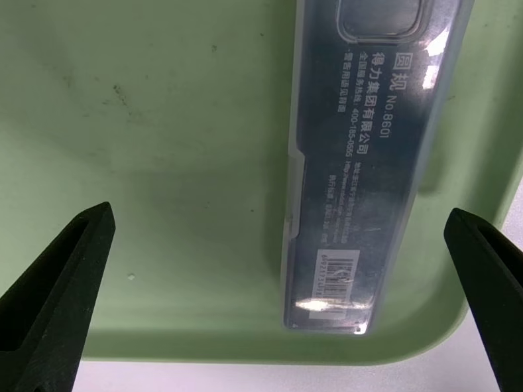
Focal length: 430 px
Prompt: Estimate how far the tray located at x=12, y=111 lies from the barcode located at x=336, y=262 in the physical scene.
a: 6.5 centimetres
b: 10.8 centimetres
Response: b

Prompt: What's the barcode located at x=336, y=262's width (centimetres)?
Response: 1.3 centimetres

Prompt: What's the camera's distance to the tray located at x=12, y=111?
a: 6.7 centimetres
b: 3.5 centimetres
c: 1.9 centimetres
d: 12.7 centimetres
Response: d

